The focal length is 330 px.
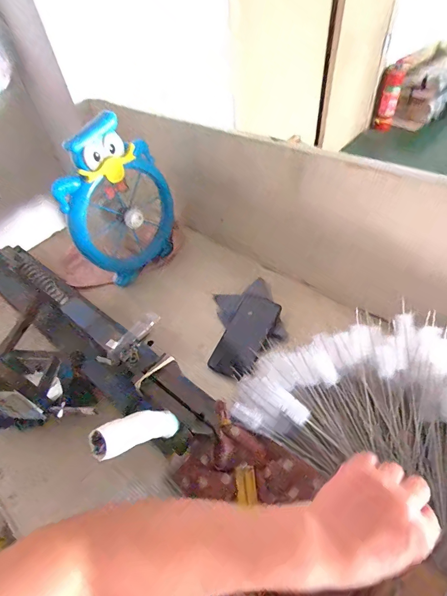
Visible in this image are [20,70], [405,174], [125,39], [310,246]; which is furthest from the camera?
[125,39]

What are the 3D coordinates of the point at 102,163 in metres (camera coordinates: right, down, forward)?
(-0.216, -0.240, 0.590)

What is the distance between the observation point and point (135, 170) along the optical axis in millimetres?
654

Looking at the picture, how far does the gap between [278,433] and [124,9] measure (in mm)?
1185

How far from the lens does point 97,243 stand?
2.254ft

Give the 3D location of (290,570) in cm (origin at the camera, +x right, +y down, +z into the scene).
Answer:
(5.2, 21.1, 25.6)

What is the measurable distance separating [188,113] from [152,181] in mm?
827

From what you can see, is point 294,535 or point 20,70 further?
point 20,70

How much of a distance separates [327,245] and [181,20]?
107.5 centimetres

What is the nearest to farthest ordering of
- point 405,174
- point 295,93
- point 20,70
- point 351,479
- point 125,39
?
point 351,479, point 405,174, point 20,70, point 125,39, point 295,93

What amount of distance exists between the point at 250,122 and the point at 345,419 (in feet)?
5.26

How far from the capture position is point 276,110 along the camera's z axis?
1.71 metres

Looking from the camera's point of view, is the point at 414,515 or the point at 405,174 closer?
the point at 414,515

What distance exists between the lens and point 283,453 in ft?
1.36

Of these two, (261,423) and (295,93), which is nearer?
(261,423)

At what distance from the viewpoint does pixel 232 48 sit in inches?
54.47

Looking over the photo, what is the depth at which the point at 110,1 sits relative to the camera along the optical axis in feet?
2.93

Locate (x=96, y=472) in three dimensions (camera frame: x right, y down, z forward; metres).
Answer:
(-0.238, 0.327, 0.618)

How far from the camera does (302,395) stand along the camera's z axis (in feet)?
1.39

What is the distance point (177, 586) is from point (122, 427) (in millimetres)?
130

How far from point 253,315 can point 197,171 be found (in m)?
0.38

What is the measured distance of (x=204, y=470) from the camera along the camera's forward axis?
41.7cm

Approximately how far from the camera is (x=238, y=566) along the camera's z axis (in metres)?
0.26
